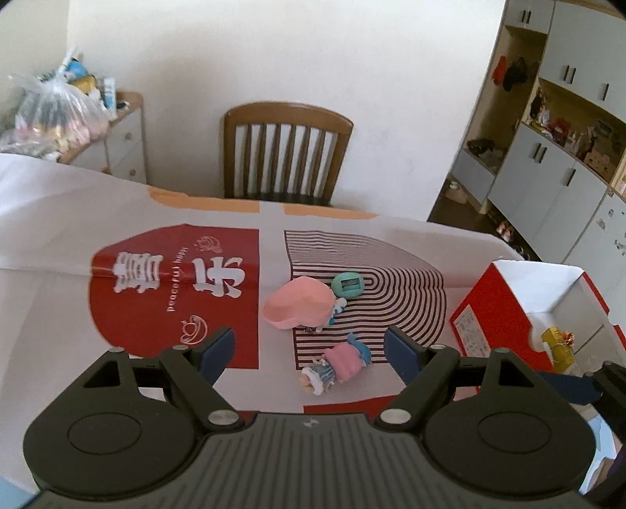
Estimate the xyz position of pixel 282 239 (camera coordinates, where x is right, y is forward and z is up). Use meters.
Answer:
(-0.038, 0.406, 0.029)

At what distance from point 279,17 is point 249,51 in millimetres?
156

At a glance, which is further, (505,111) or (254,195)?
(505,111)

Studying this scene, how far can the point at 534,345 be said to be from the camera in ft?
0.70

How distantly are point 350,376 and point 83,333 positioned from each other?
0.923ft

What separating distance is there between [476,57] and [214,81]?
998 millimetres

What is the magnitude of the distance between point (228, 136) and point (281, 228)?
62.7 centimetres

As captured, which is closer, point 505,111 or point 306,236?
point 306,236

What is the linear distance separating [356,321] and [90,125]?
28.34 inches

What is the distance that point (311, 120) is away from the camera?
0.94m

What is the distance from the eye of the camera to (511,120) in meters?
2.09

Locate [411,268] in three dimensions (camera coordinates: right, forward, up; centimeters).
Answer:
(14.2, 39.3, -1.1)

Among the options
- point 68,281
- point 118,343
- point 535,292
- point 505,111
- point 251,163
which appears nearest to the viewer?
point 118,343

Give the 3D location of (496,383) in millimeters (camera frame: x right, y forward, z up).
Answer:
(51, 63, -34)

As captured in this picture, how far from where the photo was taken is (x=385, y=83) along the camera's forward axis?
0.90 metres

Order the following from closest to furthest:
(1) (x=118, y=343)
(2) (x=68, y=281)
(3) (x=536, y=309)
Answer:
1. (1) (x=118, y=343)
2. (2) (x=68, y=281)
3. (3) (x=536, y=309)

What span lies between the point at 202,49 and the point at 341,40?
46.2 centimetres

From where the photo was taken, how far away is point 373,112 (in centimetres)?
97.4

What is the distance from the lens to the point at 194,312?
11.38 inches

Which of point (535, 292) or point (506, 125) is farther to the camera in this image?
point (506, 125)

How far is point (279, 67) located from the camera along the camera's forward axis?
820 mm

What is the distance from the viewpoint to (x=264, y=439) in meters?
0.05

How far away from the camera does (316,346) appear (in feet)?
0.96
